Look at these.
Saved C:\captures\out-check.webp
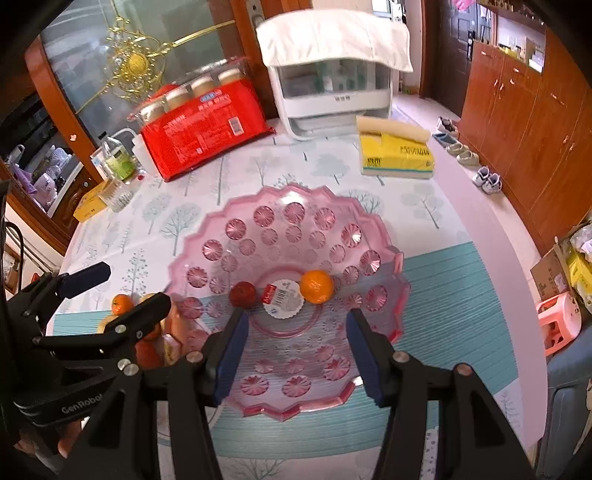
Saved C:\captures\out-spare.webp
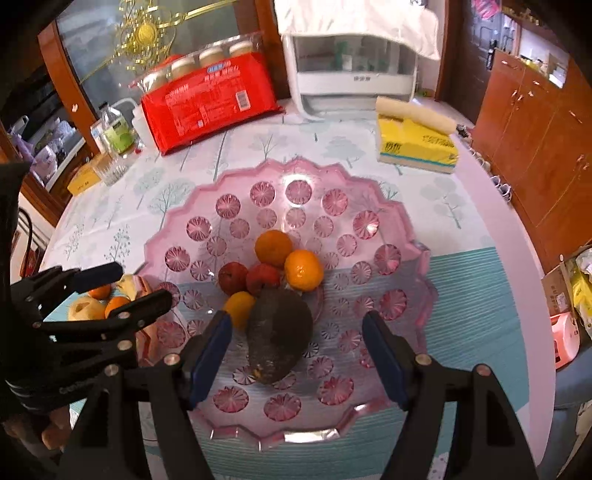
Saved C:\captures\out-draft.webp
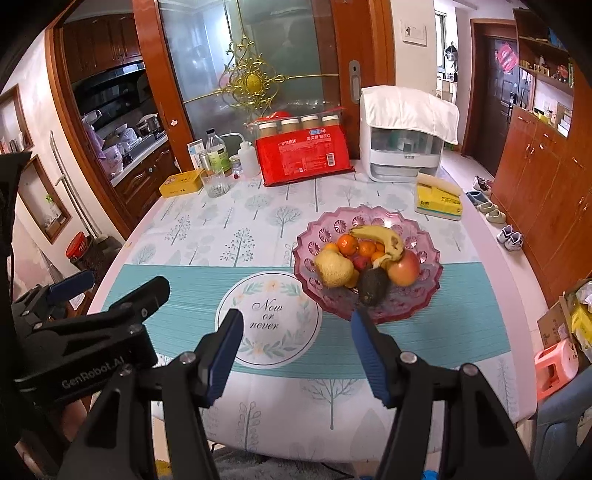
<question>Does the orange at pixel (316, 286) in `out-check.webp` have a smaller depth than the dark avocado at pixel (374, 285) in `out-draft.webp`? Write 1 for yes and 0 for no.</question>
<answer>1</answer>
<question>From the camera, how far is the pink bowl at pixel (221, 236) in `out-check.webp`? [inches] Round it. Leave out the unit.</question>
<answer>12</answer>
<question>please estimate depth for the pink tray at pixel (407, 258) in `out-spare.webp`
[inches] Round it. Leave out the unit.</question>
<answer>7</answer>
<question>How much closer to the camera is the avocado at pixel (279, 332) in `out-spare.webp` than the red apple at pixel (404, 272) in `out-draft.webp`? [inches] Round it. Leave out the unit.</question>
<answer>7</answer>
